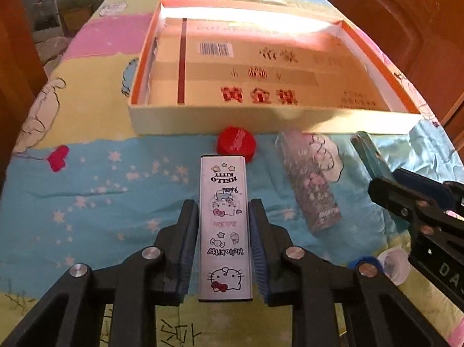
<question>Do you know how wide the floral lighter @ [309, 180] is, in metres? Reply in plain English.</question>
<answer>The real width of the floral lighter @ [309, 180] is roughly 0.025 metres.</answer>
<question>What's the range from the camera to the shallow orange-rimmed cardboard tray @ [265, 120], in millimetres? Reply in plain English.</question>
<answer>Along the camera's viewing axis, the shallow orange-rimmed cardboard tray @ [265, 120] is 189 millimetres out.</answer>
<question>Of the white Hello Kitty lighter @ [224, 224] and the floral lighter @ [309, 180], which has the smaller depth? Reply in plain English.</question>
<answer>In the depth comparison of the white Hello Kitty lighter @ [224, 224] and the floral lighter @ [309, 180], the closer one is the white Hello Kitty lighter.</answer>
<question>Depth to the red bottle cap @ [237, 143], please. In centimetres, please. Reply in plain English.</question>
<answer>The red bottle cap @ [237, 143] is at a depth of 18.0 centimetres.</answer>
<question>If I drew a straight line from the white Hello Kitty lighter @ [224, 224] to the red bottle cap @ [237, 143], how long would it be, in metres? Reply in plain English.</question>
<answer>The estimated distance from the red bottle cap @ [237, 143] to the white Hello Kitty lighter @ [224, 224] is 0.079 metres.</answer>
